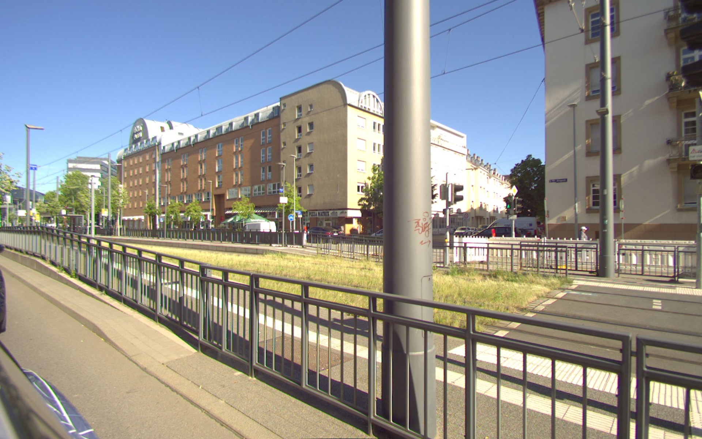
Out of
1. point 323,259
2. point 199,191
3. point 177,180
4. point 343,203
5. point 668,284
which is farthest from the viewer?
point 177,180

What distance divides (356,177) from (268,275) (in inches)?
1382

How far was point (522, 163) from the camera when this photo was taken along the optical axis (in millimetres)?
54809

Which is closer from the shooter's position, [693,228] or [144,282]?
[144,282]

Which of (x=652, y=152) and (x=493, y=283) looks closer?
(x=493, y=283)

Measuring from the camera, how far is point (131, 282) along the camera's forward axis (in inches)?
303

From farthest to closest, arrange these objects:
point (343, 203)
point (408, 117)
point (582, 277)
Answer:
point (343, 203) → point (582, 277) → point (408, 117)

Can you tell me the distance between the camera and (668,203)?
18464 mm

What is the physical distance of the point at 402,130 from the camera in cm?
241

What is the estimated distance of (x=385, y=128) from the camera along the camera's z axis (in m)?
2.57

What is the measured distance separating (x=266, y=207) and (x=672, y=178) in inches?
1903

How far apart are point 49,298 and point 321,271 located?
6.41 m

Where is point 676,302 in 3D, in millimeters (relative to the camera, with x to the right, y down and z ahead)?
(6588, 1621, 7252)

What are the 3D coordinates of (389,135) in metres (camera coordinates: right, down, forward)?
(0.31, -0.57, 2.56)

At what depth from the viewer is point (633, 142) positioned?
19.4m

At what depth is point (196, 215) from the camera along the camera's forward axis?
57.7m

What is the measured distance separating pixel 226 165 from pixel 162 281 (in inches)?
2336

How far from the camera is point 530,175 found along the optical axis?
52.2 m

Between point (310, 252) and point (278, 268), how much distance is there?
16.9 ft

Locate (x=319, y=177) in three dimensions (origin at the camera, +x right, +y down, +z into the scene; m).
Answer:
(-3.42, -5.14, 47.18)

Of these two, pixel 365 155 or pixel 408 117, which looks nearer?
pixel 408 117

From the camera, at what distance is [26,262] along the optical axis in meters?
11.7

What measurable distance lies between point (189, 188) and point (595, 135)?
69.7 metres
